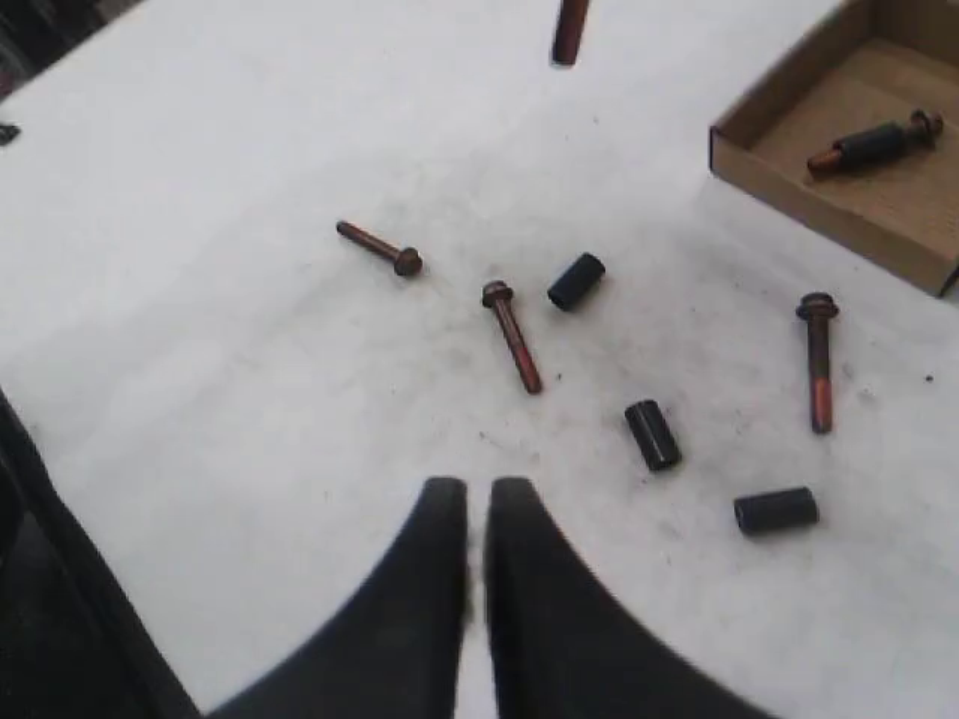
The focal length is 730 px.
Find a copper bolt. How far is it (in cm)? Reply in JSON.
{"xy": [817, 307], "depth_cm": 38.7}
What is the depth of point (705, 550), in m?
0.36
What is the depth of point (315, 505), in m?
0.42
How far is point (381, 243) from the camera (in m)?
0.48
